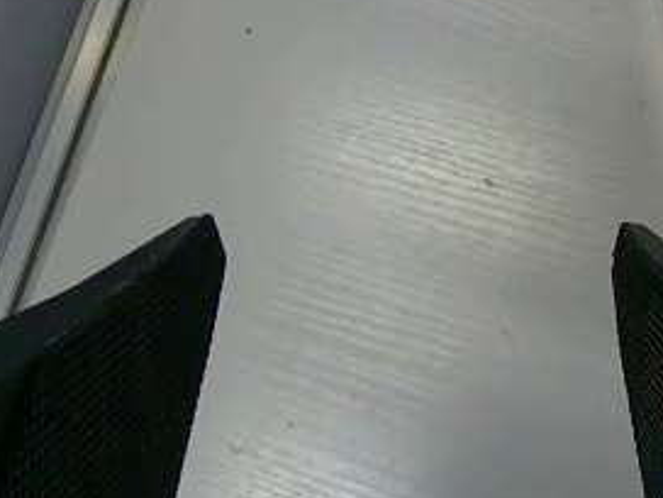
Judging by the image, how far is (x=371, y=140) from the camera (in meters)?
0.36

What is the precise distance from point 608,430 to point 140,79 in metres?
0.22

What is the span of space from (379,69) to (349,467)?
0.15 metres

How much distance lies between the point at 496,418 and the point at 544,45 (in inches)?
5.54

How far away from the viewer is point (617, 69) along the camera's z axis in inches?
13.80

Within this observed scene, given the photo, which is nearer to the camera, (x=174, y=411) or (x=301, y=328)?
(x=174, y=411)

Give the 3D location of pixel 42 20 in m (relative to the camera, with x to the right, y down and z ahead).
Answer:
(-0.115, -0.092, 0.391)

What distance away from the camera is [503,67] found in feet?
1.17

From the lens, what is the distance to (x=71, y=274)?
378 mm

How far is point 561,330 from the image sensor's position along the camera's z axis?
35.0 centimetres

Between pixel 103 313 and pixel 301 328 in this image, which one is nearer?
pixel 103 313

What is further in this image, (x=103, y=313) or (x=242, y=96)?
(x=242, y=96)

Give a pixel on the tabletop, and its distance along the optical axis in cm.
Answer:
(405, 23), 36.3 cm

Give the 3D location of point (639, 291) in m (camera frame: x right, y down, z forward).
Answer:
(0.042, 0.006, 0.127)

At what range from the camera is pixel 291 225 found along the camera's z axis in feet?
1.20

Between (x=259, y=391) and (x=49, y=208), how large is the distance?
0.11m

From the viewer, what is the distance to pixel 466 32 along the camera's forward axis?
1.180 feet

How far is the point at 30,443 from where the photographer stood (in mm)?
93
